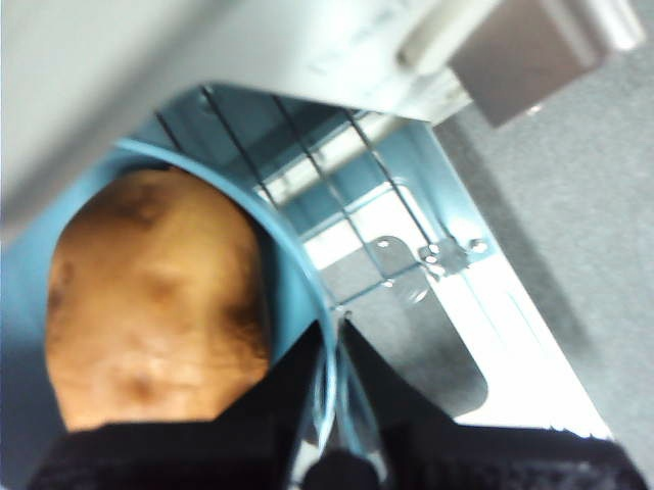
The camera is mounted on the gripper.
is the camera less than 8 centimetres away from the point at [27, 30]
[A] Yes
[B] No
[A]
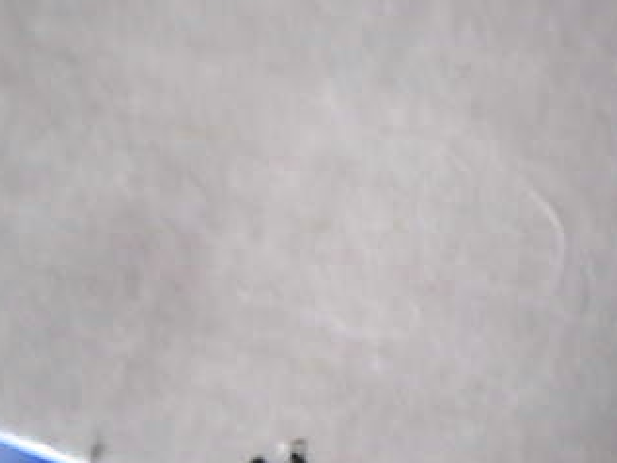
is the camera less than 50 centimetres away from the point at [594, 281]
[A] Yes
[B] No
[A]
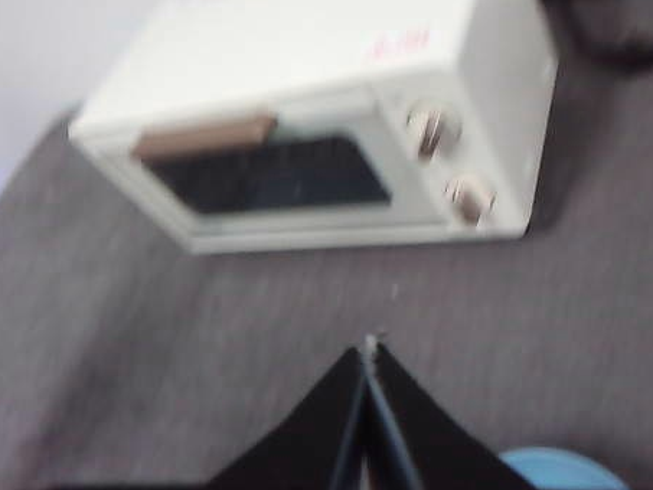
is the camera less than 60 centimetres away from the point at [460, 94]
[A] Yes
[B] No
[A]
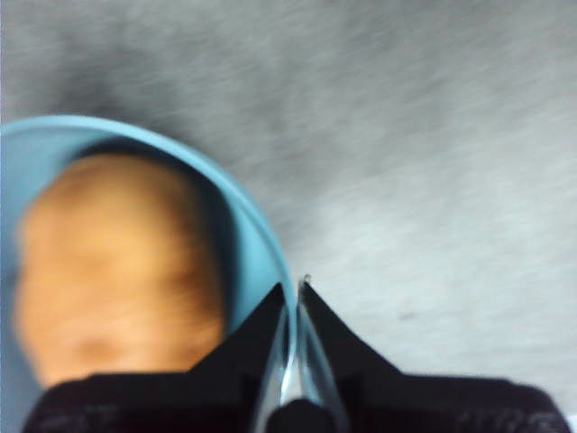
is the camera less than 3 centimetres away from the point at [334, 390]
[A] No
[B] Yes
[A]
